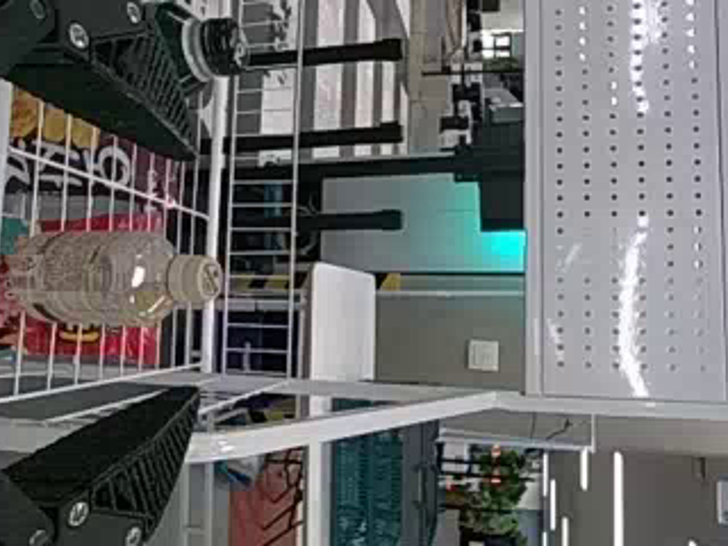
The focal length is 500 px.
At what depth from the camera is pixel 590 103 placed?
474 mm

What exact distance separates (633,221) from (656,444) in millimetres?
1863

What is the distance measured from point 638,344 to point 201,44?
0.432 m

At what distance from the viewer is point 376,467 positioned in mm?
1313

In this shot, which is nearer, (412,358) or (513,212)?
(513,212)

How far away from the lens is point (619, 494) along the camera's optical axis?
10.019 feet

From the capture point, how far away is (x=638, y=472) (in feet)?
9.895

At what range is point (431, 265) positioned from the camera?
221.2 centimetres

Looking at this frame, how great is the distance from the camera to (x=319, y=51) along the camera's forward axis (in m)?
1.819

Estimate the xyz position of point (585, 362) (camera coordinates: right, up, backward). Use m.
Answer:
(0.206, -0.084, -0.448)

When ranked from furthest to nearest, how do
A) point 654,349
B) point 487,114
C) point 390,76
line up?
1. point 487,114
2. point 390,76
3. point 654,349

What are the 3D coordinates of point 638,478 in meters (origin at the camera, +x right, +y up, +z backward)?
(1.732, -1.302, -3.016)

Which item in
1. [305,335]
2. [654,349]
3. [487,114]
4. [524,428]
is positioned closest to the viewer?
[654,349]

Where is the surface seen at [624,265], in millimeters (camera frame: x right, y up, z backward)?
(245, 7, -450)

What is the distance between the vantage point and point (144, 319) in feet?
1.023

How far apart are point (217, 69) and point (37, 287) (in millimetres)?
180

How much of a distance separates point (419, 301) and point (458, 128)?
7423 millimetres

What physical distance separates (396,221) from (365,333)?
41.6cm

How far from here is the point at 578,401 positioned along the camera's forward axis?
442mm

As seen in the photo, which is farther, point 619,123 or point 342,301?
point 342,301

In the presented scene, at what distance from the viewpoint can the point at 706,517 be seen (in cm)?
283.8

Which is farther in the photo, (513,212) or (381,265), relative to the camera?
(381,265)

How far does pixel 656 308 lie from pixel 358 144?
1477 mm
